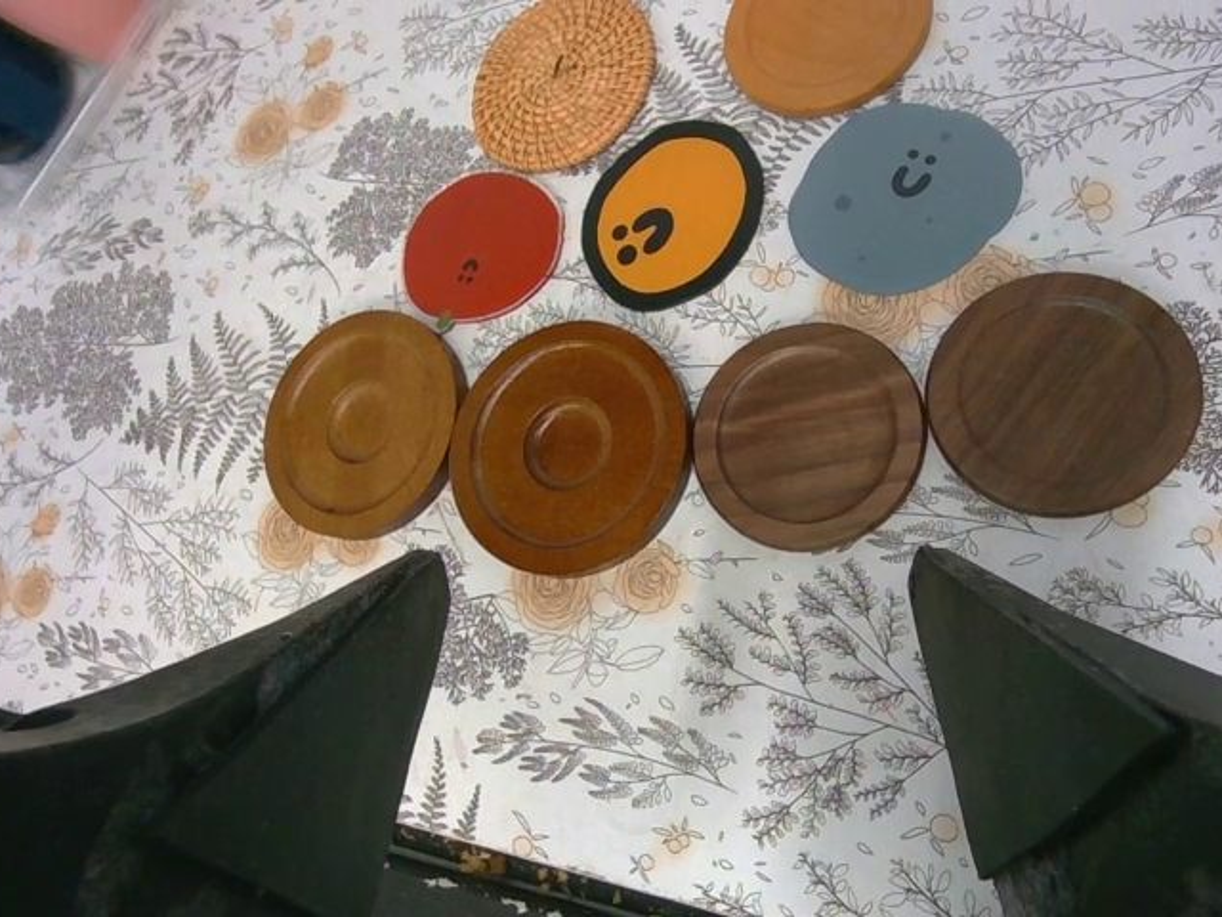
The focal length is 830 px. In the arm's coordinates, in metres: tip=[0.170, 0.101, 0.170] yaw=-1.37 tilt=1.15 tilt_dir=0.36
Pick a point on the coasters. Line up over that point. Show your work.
Coasters: pixel (808, 434)
Spot straight below the gripper: (835, 623)
Offset right in the picture ≈ -0.006 m
Offset up in the picture ≈ 0.072 m
Picture right, in the arm's axes = (cos(yaw), sin(yaw)) = (cos(-1.37), sin(-1.37)) = (0.199, -0.980)
Picture up, in the arm's axes = (-sin(yaw), cos(yaw)) = (0.980, 0.199)
Move = offset right × picture right + offset up × picture up = -0.006 × (0.199, -0.980) + 0.072 × (0.980, 0.199) = (0.069, 0.020) m
Target = tip + move = (0.170, 0.101) + (0.069, 0.020) = (0.239, 0.121) m
Length of the move = √(0.069² + 0.020²) = 0.072 m
Lined up before moving (within 0.02 m)? 0.072 ≥ 0.02, so no
